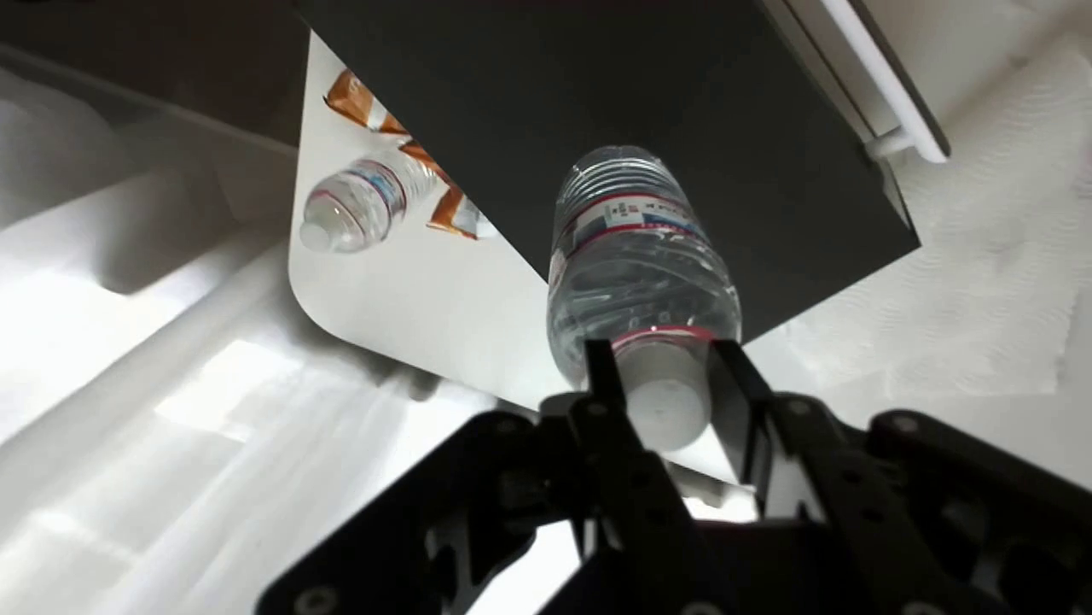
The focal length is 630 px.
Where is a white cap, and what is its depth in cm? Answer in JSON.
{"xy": [665, 383], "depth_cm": 16.0}
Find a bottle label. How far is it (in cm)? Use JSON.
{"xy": [373, 172], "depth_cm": 50.8}
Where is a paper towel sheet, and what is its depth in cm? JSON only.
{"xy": [949, 321], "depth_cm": 59.0}
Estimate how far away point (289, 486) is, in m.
0.547
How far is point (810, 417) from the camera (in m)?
0.123
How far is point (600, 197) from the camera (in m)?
0.237
